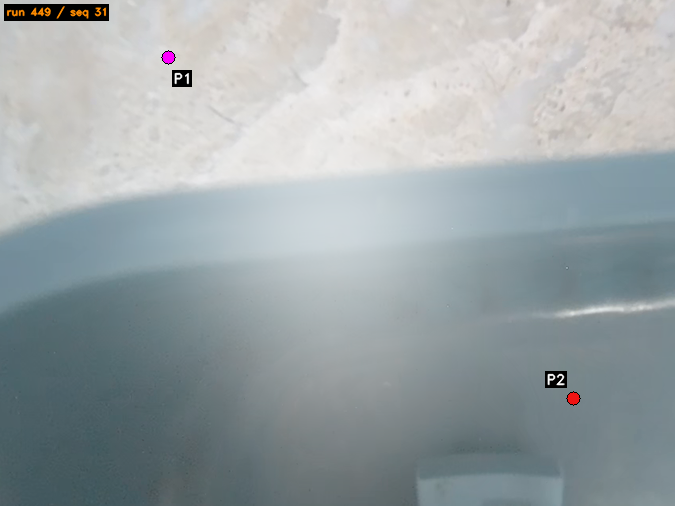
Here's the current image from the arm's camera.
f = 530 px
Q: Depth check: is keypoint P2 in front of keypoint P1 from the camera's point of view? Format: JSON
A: {"estimate": true}
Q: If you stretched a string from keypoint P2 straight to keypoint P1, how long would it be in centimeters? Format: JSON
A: {"estimate_cm": 10.0}
